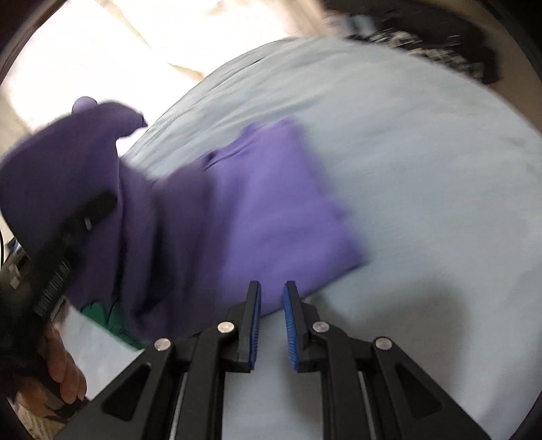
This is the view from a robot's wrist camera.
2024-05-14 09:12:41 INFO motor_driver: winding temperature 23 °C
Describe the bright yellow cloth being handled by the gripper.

The cloth by the gripper is purple, not bright yellow.

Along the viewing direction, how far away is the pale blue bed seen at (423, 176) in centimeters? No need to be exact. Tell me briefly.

Around 14 centimeters.

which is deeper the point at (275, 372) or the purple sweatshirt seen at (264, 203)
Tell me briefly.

The purple sweatshirt seen at (264, 203) is deeper.

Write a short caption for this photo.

A black gripper handles a purple cloth on a pale grey-blue surface.

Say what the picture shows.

A close view shows a crumpled purple cloth on a pale grey-blue surface, with black gripper fingers in front and a person's hand partly visible at the lower left.

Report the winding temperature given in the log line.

The winding temperature in the log line is 23 °C.

